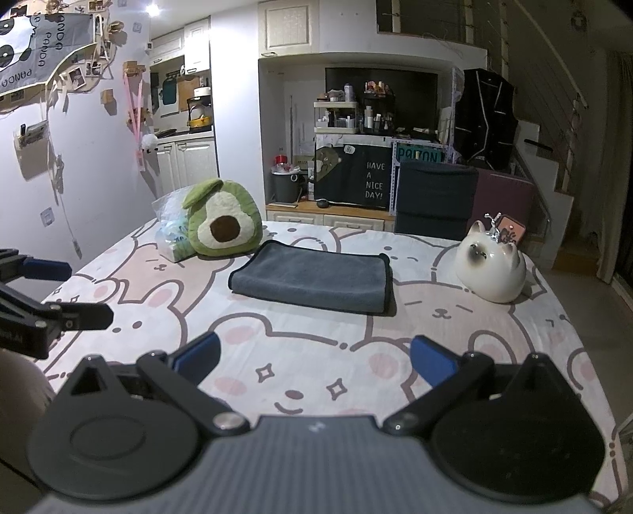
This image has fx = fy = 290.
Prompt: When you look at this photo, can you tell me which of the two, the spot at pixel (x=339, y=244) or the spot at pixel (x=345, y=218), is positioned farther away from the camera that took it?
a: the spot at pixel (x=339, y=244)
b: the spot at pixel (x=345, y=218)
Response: b

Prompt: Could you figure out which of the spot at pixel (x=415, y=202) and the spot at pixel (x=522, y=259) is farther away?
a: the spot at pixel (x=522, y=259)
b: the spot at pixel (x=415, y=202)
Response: b

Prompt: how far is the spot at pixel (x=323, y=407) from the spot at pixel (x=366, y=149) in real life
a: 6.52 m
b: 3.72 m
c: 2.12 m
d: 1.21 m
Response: c

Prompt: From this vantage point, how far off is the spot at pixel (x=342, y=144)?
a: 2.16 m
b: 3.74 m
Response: a

